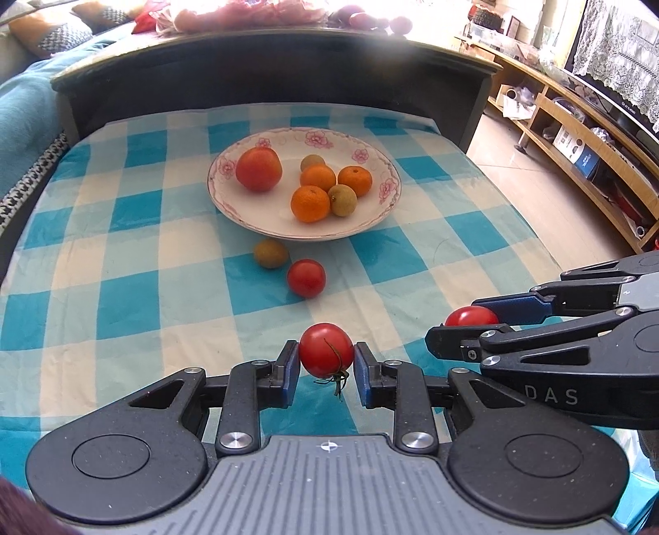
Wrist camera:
What distance is the surface at (103, 161) from the camera at?
A) 55.9 cm
B) 29.1 cm
C) 205.3 cm
D) 107.1 cm
=> B) 29.1 cm
How far is the surface at (419, 122) from the surface at (134, 415)?
A) 26.4 cm
B) 48.8 cm
C) 90.1 cm
D) 166.6 cm
=> B) 48.8 cm
Which is the more distant of the surface at (433, 233) and the surface at (135, 279)?
A) the surface at (135, 279)
B) the surface at (433, 233)
=> B) the surface at (433, 233)
